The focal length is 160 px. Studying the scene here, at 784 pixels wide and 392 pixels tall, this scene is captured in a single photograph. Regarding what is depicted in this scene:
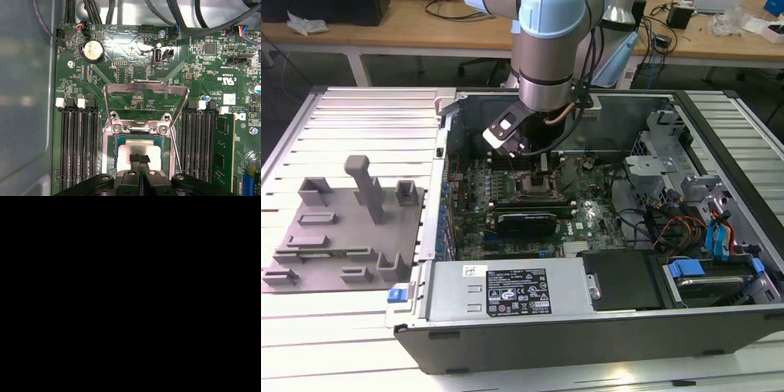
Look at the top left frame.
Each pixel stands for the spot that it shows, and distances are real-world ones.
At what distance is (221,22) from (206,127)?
12.5 centimetres

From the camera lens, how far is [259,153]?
17.2cm

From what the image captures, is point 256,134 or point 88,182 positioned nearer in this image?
point 88,182

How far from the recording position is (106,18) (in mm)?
185

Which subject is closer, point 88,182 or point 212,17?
point 88,182

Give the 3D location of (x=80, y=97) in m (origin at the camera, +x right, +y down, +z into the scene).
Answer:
(-0.053, -0.002, 0.171)

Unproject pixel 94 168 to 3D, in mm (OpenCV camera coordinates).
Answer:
(-38, 73, 170)

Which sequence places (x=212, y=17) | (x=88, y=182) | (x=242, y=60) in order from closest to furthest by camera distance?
(x=88, y=182)
(x=242, y=60)
(x=212, y=17)

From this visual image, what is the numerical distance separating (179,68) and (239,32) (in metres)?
0.064

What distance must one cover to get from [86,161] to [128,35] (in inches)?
5.56

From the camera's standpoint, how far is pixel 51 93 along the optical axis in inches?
6.62

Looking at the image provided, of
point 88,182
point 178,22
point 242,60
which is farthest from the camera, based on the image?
point 242,60

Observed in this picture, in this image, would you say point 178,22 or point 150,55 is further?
point 150,55

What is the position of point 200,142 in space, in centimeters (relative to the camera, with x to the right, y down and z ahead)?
(7.4, 4.5, 17.0)

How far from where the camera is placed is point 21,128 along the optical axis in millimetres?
125

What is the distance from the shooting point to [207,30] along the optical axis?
16.5cm

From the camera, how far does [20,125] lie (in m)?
0.123

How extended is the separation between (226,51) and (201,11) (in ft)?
0.187

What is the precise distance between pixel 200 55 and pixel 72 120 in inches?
6.06

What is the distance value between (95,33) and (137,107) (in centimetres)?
9.2

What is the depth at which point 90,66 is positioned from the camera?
0.564 ft

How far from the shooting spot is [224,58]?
0.567 feet

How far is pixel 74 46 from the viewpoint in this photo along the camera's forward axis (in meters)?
0.172
